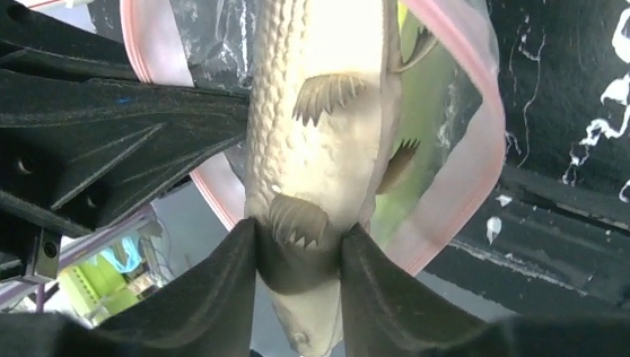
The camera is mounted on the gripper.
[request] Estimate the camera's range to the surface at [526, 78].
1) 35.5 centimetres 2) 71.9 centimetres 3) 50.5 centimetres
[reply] 1
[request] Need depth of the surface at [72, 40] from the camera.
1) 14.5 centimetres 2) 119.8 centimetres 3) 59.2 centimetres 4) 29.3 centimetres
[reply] 1
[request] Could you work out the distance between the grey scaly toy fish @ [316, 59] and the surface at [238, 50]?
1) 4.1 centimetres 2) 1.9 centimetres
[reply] 1
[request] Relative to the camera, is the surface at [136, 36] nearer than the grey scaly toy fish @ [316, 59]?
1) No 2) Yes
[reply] 1
